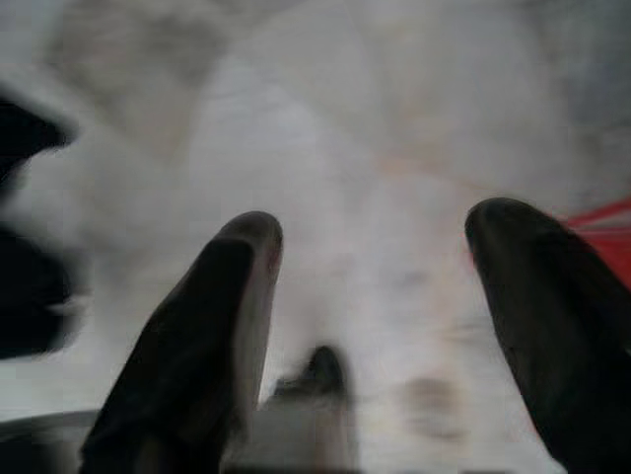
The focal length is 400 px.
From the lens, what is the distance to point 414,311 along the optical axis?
2.141 feet

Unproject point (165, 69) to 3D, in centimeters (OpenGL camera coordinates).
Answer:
(-29.9, 32.3, -78.4)

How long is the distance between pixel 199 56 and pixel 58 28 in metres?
0.304

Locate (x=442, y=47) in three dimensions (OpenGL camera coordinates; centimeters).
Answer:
(24.5, 35.8, -76.6)

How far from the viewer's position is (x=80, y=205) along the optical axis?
759mm

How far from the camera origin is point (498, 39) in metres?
0.786

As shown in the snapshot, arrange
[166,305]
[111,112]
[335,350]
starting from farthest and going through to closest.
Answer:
1. [111,112]
2. [335,350]
3. [166,305]

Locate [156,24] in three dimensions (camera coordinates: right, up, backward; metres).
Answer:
(-0.321, 0.418, -0.793)

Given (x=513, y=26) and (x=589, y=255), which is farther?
(x=513, y=26)

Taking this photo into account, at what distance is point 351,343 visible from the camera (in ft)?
2.115

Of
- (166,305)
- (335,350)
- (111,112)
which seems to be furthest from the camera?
(111,112)

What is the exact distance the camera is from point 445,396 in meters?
0.646

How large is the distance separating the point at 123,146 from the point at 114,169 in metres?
0.048

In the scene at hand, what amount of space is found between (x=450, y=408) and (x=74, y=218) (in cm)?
75.7

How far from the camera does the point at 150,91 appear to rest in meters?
0.783

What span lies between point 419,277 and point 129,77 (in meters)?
0.678

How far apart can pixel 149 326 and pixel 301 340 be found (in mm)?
596

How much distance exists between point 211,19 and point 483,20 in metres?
0.540

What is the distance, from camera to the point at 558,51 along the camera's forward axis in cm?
79.5

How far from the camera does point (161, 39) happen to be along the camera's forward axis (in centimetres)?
79.0

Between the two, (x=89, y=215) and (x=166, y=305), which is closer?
(x=166, y=305)

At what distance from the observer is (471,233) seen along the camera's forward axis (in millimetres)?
99
